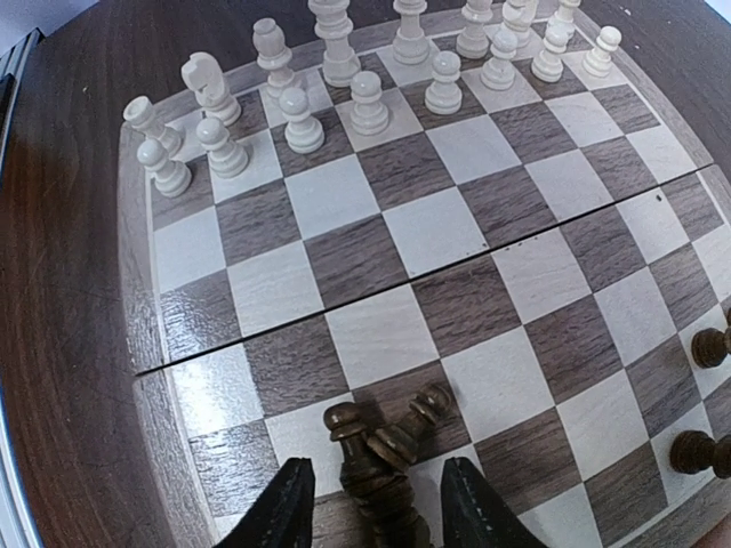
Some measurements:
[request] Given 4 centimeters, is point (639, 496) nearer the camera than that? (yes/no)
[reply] No
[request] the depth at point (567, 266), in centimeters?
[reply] 13 centimeters
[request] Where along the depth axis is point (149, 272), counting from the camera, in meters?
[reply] 0.14 meters
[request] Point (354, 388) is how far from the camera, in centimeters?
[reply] 12 centimeters
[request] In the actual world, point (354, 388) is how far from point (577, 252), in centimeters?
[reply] 9 centimeters
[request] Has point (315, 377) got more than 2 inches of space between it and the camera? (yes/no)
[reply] Yes
